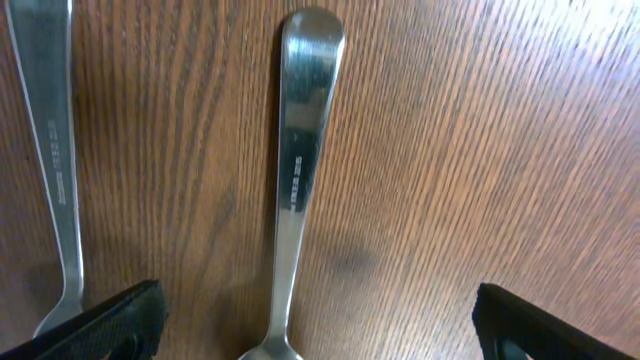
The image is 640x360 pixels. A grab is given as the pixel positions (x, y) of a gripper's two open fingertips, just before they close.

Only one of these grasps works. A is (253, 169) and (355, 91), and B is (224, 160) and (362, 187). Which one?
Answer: B

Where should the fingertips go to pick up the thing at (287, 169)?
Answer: [[212, 116], [389, 142]]

